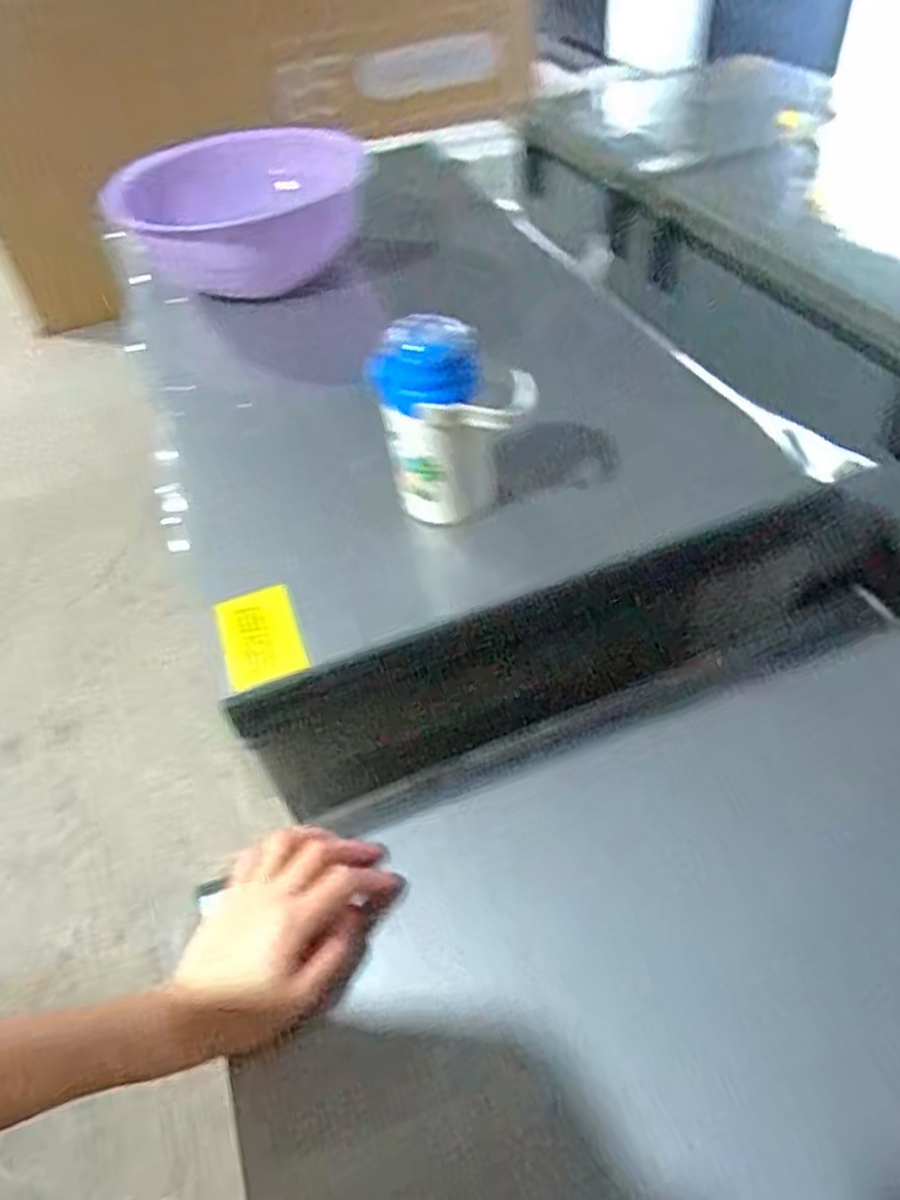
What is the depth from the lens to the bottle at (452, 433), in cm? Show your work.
Opposite edges: (443, 315), (443, 527)
Real size across the view ≈ 18.4 cm
Apparent size = 527 − 315 = 212 px
Focal length ≈ 750 px
Distance from the camera = focal length × real size / apparent size = 750 × 18.4 / 212 = 65.1 cm
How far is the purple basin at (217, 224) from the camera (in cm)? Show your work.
Opposite edges: (101, 213), (362, 213)
Real size across the view ≈ 38.5 cm
Apparent size = 362 − 101 = 261 px
Distance from the camera = focal length × real size / apparent size = 750 × 38.5 / 261 = 110.6 cm
